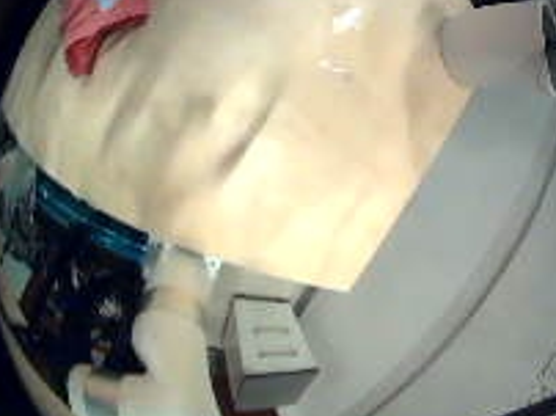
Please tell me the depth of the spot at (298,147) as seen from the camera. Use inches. 12.0 inches
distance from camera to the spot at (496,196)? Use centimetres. 45.7 centimetres
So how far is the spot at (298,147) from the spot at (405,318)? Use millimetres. 799 millimetres
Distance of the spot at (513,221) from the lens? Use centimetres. 38.3 centimetres
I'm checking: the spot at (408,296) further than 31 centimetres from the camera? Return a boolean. true
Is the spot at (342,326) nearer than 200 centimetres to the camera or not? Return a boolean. true
